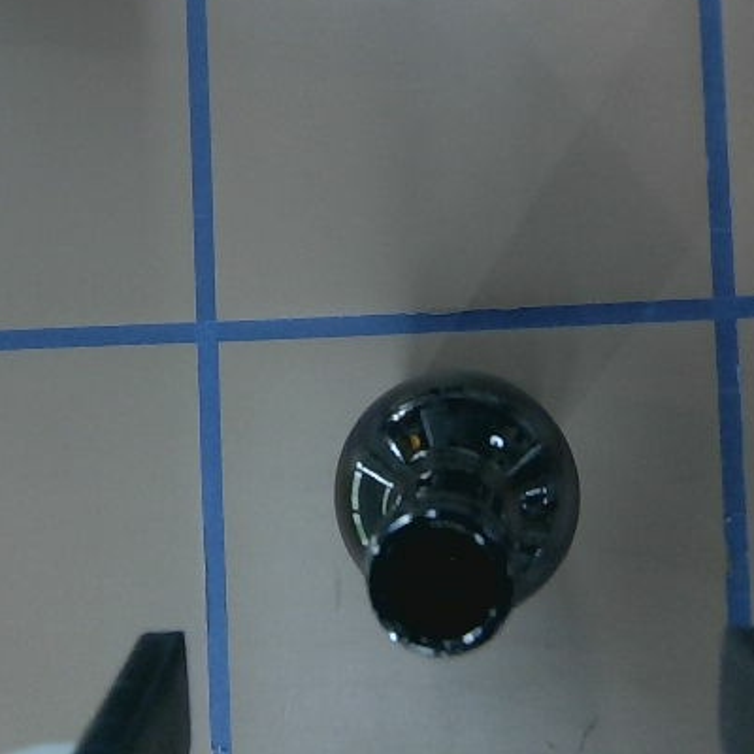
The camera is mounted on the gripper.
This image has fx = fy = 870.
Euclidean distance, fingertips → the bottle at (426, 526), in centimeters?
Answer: Around 2.4 cm to the bottle at (426, 526).
